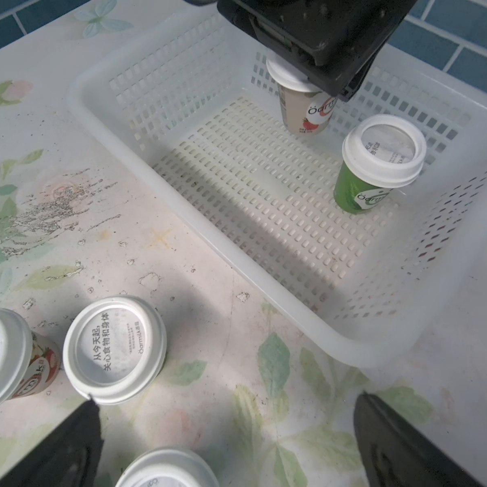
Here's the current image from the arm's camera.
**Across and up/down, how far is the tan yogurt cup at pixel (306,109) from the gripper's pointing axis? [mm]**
right: 69mm, up: 84mm

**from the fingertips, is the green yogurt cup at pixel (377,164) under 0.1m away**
nope

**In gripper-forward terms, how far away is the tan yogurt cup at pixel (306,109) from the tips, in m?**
0.194m

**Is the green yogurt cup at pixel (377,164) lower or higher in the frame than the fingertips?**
higher

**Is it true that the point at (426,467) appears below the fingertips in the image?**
yep

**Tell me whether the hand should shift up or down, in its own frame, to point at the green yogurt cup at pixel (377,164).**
up

